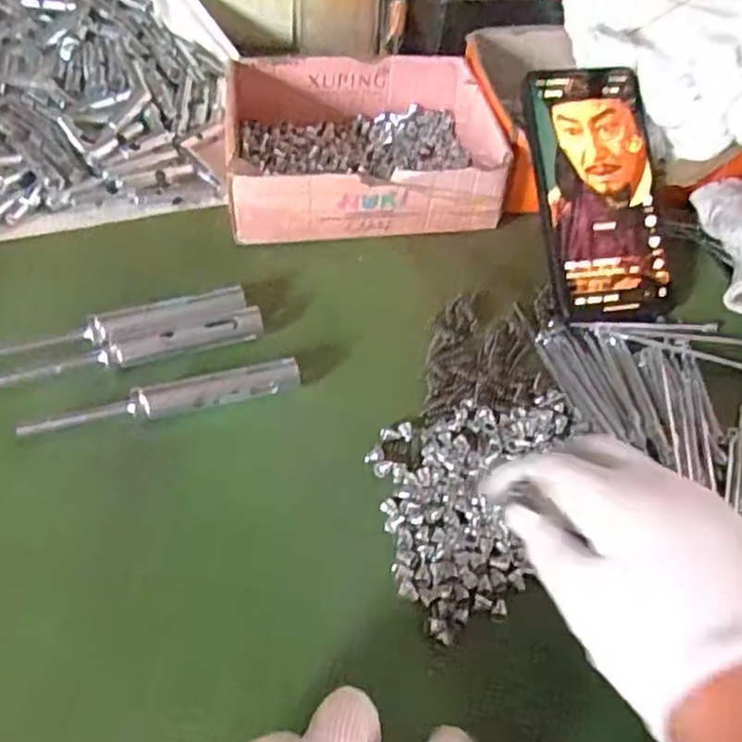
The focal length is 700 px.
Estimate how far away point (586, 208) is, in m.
0.428
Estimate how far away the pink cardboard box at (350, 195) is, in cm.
47.1
